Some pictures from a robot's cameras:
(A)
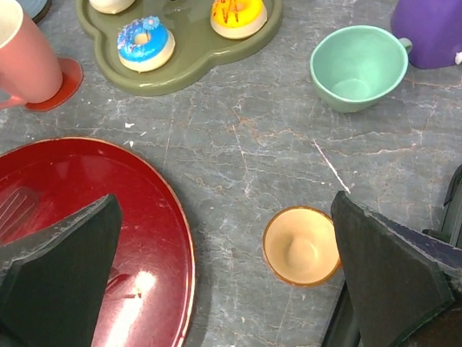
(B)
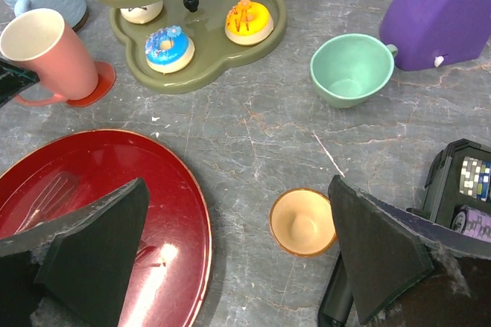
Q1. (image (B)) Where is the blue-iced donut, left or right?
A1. Left.

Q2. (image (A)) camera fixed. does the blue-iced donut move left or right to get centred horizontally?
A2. Right.

